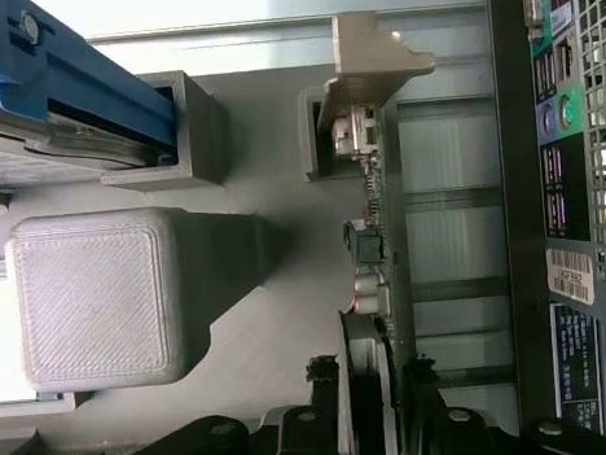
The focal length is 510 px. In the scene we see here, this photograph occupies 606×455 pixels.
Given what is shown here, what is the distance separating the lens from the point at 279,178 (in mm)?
220

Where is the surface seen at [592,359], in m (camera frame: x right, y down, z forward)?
(0.119, 0.054, 0.199)

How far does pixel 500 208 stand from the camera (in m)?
0.217

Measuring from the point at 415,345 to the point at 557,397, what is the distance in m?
0.062

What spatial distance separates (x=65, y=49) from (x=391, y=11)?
0.488ft

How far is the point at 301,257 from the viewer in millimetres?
220

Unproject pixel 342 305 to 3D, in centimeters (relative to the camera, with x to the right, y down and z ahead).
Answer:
(1.7, 3.3, 21.8)

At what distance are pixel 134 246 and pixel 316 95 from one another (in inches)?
4.46

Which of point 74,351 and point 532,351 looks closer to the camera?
point 74,351

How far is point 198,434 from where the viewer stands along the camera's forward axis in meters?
0.100

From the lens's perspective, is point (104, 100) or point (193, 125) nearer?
point (104, 100)

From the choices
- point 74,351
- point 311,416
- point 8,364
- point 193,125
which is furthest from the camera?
point 8,364

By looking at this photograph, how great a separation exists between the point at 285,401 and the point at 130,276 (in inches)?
6.17

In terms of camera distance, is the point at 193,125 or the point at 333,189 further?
the point at 333,189

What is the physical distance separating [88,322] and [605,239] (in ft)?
0.488

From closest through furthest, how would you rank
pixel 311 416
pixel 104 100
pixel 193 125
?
pixel 311 416 → pixel 104 100 → pixel 193 125

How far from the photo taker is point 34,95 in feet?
0.337

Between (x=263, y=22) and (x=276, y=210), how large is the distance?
0.270 feet

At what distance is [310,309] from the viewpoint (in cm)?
22.0

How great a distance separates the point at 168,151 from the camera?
185 mm

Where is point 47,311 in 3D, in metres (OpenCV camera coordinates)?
(-0.040, 0.013, 0.083)

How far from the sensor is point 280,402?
0.728ft

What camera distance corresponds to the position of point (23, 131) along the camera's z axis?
11.6 centimetres
